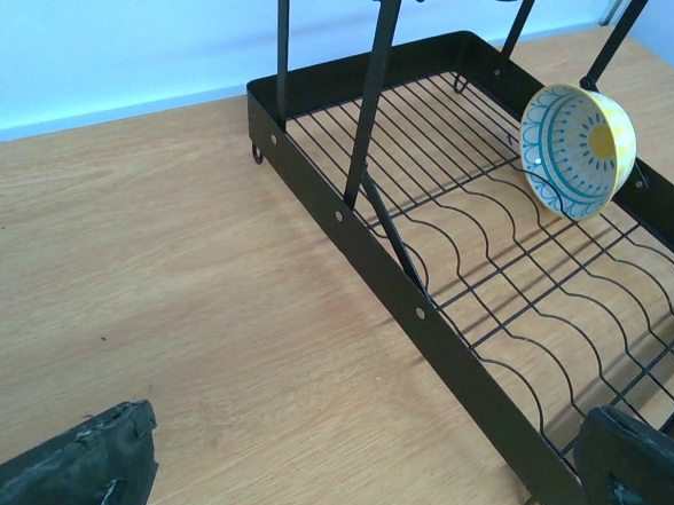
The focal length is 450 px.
Q: If an object at the centre and the yellow-dotted bowl at pixel (577, 134) were listed from left to right, would the yellow-dotted bowl at pixel (577, 134) be listed after or before the centre object?
A: after
Q: Suppose a camera move to centre the yellow-dotted bowl at pixel (577, 134) is too large. Which side of centre will the yellow-dotted bowl at pixel (577, 134) end up on, left or right?
A: left
Q: With col = int(2 * x / width), which index would the dish rack at pixel (523, 302) get, column 1 or column 0?
A: column 1
